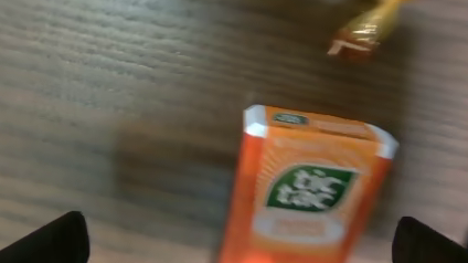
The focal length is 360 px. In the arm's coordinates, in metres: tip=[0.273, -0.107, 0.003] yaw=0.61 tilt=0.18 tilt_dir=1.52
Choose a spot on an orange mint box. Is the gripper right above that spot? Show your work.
Orange mint box: pixel (312, 199)
Where the gripper would land: (233, 238)
Gap right in the image ≈ 0.020 m
Gap up in the image ≈ 0.014 m
Image right, in the arm's axes = (cos(yaw), sin(yaw)) = (cos(0.61), sin(0.61)) = (0.820, 0.573)
Image up, in the arm's axes = (-sin(yaw), cos(yaw)) = (-0.573, 0.820)
Move = gap right * image right + gap up * image up = 0.020 * (0.820, 0.573) + 0.014 * (-0.573, 0.820) = (0.008, 0.023) m
Target = tip + move = (0.273, -0.107) + (0.008, 0.023) = (0.281, -0.084) m
Distance to move = sqrt(0.008^2 + 0.023^2) = 0.024 m
Lined up (within 0.02 m)? 0.024 >= 0.02, so no
